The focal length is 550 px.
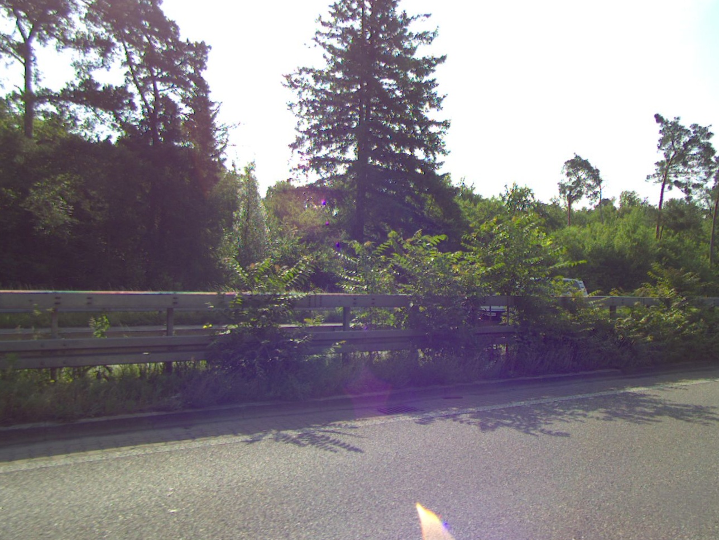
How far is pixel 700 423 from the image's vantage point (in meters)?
6.18

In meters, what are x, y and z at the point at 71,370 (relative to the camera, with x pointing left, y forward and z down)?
(3.32, 6.24, 1.11)

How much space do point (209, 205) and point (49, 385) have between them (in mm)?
26649

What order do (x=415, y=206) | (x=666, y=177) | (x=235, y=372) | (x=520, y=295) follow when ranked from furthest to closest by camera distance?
(x=666, y=177), (x=415, y=206), (x=520, y=295), (x=235, y=372)

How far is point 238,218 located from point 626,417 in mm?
39655

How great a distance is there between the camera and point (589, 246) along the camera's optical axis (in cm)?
5219

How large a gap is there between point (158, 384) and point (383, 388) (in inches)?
115

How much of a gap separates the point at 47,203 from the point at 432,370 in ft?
78.4

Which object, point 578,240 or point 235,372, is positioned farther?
point 578,240

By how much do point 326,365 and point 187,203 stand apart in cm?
2658

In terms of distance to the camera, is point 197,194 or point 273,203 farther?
point 273,203

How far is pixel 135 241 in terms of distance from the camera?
3046 centimetres

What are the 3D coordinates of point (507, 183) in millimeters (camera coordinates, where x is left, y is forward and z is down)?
(-17163, 64280, -9596)

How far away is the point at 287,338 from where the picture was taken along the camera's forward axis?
6928 mm

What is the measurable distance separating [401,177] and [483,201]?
57.6ft

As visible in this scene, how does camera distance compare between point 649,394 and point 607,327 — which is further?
point 607,327

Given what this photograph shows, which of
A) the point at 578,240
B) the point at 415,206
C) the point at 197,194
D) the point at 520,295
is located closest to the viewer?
the point at 520,295

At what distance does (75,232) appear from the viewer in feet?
103

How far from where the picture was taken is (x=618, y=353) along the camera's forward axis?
33.4 ft

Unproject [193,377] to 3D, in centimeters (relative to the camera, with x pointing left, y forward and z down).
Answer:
(207, 678, 128)

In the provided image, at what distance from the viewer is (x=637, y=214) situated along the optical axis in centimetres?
5423

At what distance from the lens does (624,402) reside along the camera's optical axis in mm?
7254

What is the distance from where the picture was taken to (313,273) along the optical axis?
42480 mm
